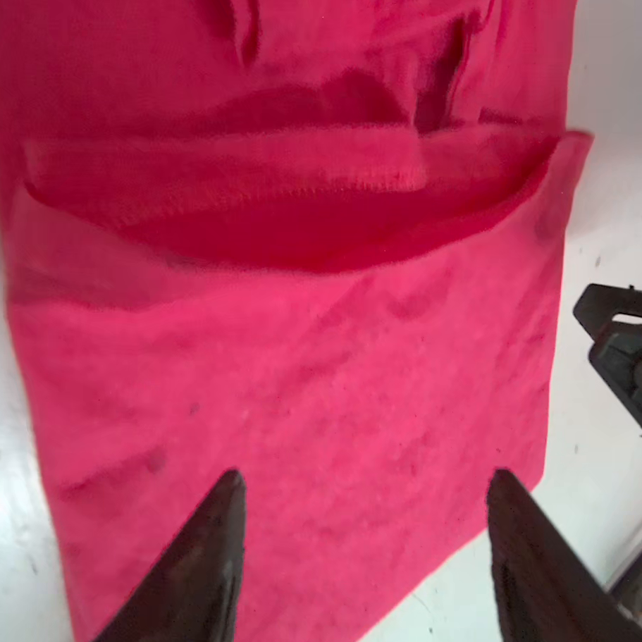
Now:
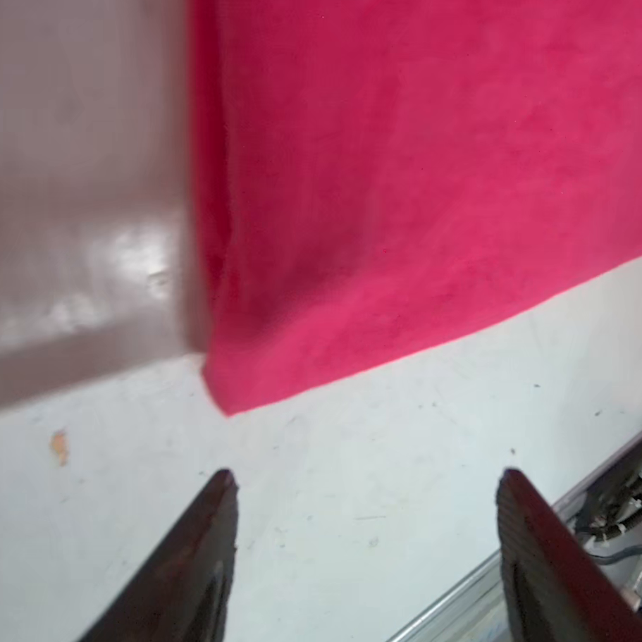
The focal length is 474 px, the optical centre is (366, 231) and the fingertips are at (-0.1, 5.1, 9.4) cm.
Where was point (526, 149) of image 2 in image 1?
[336, 525]
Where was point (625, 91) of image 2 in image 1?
[413, 452]
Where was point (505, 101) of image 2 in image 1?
[307, 509]
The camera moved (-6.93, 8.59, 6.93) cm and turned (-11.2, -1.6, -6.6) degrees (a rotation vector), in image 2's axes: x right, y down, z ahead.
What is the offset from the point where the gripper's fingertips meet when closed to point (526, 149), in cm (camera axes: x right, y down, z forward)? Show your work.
Same point in image 1: (336, 525)
Lens distortion: small, but non-square pixels can throw off triangulation
Depth by eye ≈ 12.5 cm
Right of the camera ≈ 4.2 cm
Down from the camera ≈ -2.0 cm
From the fingertips = (right, down, depth) − fingertips = (4.2, -2.0, 12.5) − (-0.1, 5.1, 9.4) = (4.3, -7.1, 3.1) cm
If I closed now, would that point be between the fingertips? no
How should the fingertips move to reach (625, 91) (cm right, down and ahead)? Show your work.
Same point in image 1: (413, 452)
Lens distortion: small, but non-square pixels can throw off triangulation
Depth by eye ≈ 13.7 cm
Right of the camera ≈ 7.5 cm
Down from the camera ≈ -3.8 cm
From the fingertips = (right, down, depth) − fingertips = (7.5, -3.8, 13.7) − (-0.1, 5.1, 9.4) = (7.6, -8.9, 4.3) cm
If I closed now, would that point be between the fingertips? no
